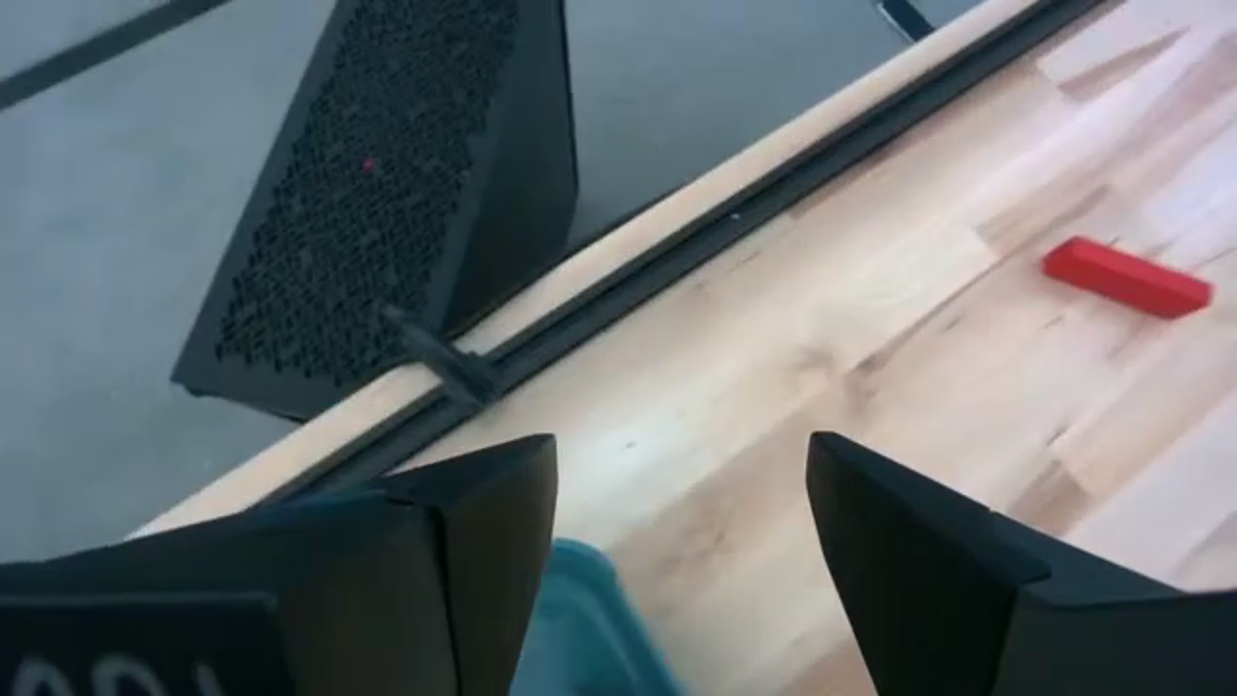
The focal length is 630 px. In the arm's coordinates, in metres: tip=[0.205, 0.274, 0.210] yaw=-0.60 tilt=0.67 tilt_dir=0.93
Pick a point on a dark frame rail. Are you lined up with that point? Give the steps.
Dark frame rail: at (638, 290)
Where the gripper would land, going straight down: (633, 529)
Gap right in the image: about 0.003 m
Gap up in the image: about 0.123 m
Image right, in the arm's axes = (cos(yaw), sin(yaw)) = (cos(-0.60), sin(-0.60)) = (0.825, -0.565)
Image up, in the arm's axes = (-sin(yaw), cos(yaw)) = (0.565, 0.825)
Move = gap right * image right + gap up * image up = 0.003 * (0.825, -0.565) + 0.123 * (0.565, 0.825) = (0.072, 0.100) m
Goal = tip + move = (0.205, 0.274) + (0.072, 0.100) = (0.277, 0.374) m
Distance to move = sqrt(0.072^2 + 0.100^2) = 0.123 m
Lined up (within 0.02 m)? 0.123 >= 0.02, so no
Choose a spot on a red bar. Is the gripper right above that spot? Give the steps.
Red bar: at (1127, 275)
Where the gripper would land, going straight down: (633, 529)
Gap right in the image: about 0.269 m
Gap up in the image: about 0.132 m
Image right, in the arm's axes = (cos(yaw), sin(yaw)) = (cos(-0.60), sin(-0.60)) = (0.825, -0.565)
Image up, in the arm's axes = (-sin(yaw), cos(yaw)) = (0.565, 0.825)
Move = gap right * image right + gap up * image up = 0.269 * (0.825, -0.565) + 0.132 * (0.565, 0.825) = (0.297, -0.043) m
Goal = tip + move = (0.205, 0.274) + (0.297, -0.043) = (0.502, 0.231) m
Distance to move = sqrt(0.297^2 + (-0.043)^2) = 0.300 m
Lined up (within 0.02 m)? 0.300 >= 0.02, so no
